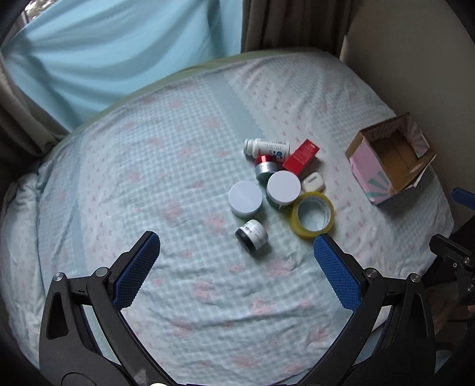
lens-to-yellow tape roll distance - 38.0 cm
